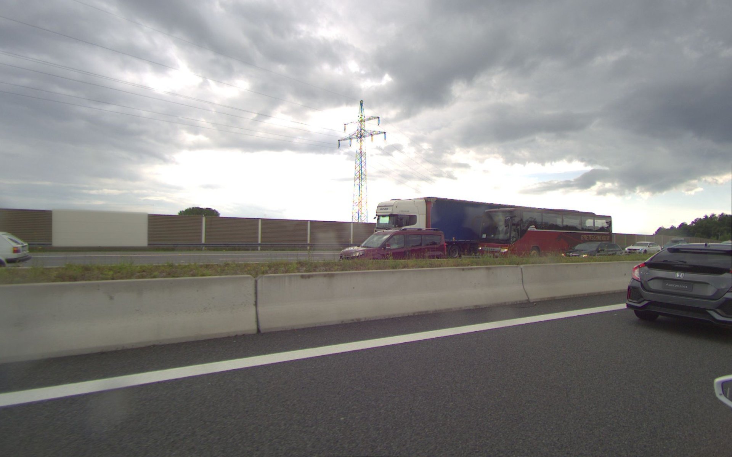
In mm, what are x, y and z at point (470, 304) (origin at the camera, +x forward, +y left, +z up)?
(7545, -2036, -1412)

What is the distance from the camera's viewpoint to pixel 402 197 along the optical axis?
79.8ft

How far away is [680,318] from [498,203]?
24105mm

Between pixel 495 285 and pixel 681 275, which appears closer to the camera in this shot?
pixel 681 275

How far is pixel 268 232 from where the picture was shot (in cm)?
3666

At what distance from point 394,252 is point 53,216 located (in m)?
28.4

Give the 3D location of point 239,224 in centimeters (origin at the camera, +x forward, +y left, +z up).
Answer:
(3527, 1214, 58)

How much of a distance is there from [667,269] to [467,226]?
2173 centimetres

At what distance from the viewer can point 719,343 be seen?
4391 mm

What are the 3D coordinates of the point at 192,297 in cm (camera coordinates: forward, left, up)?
(515, 242, -88)

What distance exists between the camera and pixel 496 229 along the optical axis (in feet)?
85.0

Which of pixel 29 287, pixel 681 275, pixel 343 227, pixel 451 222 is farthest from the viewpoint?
pixel 343 227

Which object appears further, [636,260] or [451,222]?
[451,222]

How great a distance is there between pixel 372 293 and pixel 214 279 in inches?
104

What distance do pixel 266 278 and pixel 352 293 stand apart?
1.51 meters

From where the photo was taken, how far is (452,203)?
83.9ft

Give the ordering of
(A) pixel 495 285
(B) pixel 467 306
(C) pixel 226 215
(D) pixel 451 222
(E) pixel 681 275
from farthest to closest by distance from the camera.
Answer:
(C) pixel 226 215, (D) pixel 451 222, (A) pixel 495 285, (B) pixel 467 306, (E) pixel 681 275

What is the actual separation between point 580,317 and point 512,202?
2478 cm

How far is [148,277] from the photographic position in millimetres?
4988

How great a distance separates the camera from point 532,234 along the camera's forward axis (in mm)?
24321

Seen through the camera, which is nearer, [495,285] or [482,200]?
[495,285]

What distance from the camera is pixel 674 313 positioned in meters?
4.56

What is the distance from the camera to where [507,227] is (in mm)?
25672
